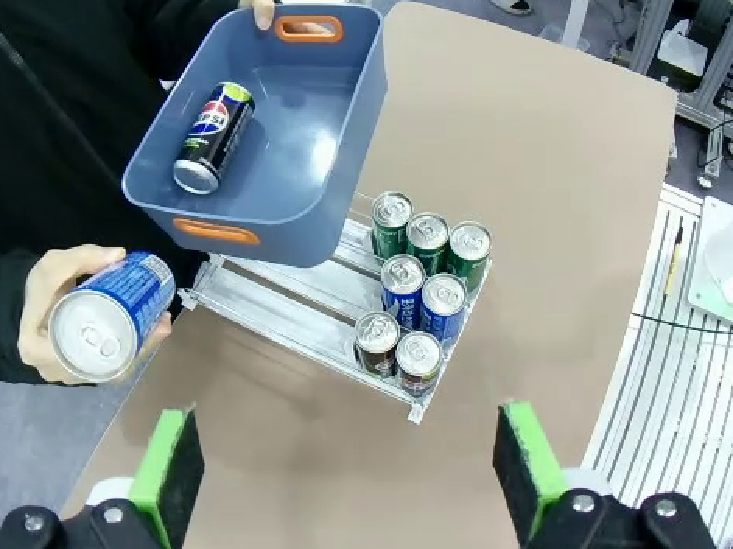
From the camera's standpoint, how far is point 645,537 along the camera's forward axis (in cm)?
9.3

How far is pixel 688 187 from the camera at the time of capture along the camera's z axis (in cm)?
185.4

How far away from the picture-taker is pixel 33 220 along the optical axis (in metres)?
0.572

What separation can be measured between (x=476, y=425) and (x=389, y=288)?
22.6 cm

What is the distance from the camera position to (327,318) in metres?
0.770

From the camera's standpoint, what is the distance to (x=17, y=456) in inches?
61.10

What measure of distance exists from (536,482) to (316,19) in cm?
57.9

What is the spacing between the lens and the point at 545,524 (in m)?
0.098

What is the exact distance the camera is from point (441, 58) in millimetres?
977

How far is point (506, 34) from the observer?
0.999m

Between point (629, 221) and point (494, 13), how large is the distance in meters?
1.883

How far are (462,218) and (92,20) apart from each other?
0.590 meters

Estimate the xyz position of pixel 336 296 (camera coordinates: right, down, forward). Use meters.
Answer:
(-0.041, 0.031, 0.783)

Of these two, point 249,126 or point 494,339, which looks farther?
point 494,339

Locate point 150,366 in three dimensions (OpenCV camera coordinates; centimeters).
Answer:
(-31.0, 13.5, 75.9)

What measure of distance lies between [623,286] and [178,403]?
66.0 cm

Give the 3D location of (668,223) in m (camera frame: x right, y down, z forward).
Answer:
(0.579, -0.091, 0.962)

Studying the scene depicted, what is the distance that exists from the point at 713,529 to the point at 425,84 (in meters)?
0.913

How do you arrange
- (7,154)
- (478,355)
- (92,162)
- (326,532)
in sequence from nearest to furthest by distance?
(7,154)
(92,162)
(326,532)
(478,355)

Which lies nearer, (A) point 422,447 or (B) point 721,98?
(A) point 422,447

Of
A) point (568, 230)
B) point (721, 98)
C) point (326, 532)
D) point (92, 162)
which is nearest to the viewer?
point (92, 162)

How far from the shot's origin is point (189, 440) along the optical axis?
13.5 centimetres

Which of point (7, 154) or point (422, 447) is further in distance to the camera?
point (422, 447)
